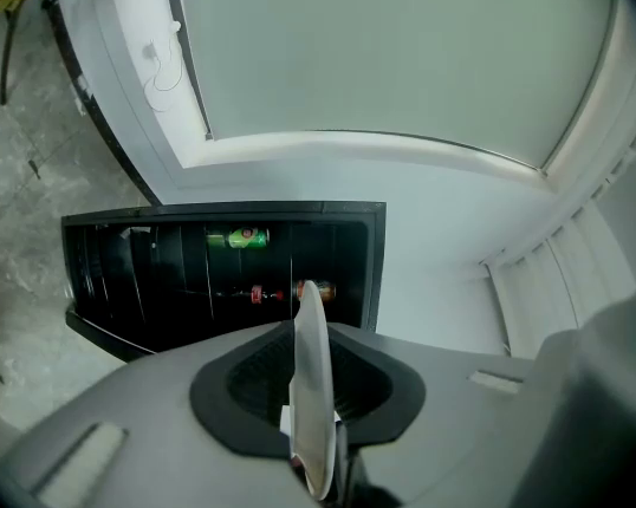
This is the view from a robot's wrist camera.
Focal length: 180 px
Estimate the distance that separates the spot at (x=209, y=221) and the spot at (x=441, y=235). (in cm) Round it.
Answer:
approximately 129cm
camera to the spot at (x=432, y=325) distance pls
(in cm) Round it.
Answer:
approximately 135cm
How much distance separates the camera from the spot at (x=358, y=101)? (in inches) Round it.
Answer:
approximately 22in
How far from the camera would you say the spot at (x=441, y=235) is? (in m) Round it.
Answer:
approximately 1.07m
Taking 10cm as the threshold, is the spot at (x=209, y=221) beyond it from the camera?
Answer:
yep
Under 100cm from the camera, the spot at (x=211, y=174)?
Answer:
yep
